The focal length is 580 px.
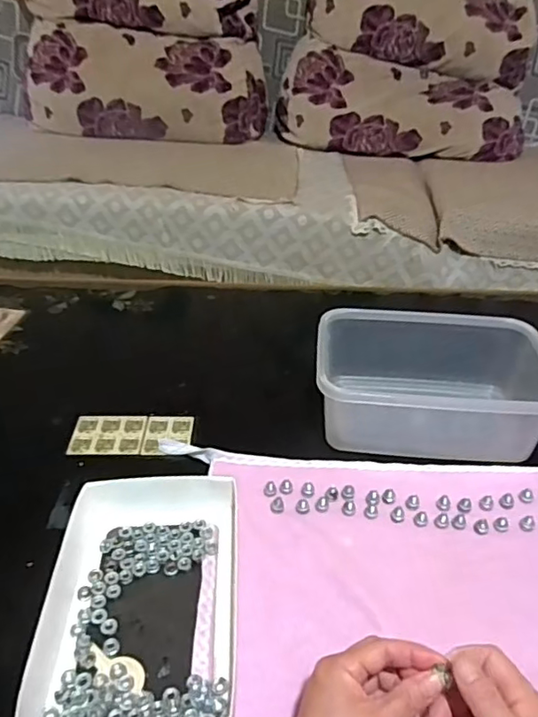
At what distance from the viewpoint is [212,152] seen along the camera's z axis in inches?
58.15

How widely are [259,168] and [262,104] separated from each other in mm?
372

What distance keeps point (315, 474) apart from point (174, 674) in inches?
8.73

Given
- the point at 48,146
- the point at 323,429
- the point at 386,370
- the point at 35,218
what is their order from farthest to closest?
1. the point at 48,146
2. the point at 35,218
3. the point at 386,370
4. the point at 323,429

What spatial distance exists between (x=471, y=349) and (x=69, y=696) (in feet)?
1.963

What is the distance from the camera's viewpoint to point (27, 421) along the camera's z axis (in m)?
0.624

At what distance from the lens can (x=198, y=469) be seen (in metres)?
0.571

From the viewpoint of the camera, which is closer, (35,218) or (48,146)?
(35,218)

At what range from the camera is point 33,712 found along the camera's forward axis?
0.368 meters

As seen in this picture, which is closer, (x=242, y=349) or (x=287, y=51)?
(x=242, y=349)

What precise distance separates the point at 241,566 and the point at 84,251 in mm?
1025

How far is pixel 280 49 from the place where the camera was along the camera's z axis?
1795 millimetres

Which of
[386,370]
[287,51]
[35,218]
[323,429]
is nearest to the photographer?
[323,429]

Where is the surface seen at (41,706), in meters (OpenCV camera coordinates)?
(-0.151, 0.232, 0.379)

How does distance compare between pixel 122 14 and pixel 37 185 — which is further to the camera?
pixel 122 14

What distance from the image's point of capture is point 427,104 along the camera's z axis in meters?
1.596

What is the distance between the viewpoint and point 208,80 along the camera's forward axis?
5.163 ft

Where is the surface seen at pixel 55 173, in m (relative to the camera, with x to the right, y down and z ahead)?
(-0.488, -0.421, 1.355)

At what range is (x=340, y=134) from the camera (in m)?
1.612

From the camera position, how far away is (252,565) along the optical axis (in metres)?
0.477

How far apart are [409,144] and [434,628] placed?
1427mm

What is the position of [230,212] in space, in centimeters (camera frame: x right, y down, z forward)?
(-8.2, -32.0, 128.3)

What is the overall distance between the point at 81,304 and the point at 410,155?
111.8 centimetres
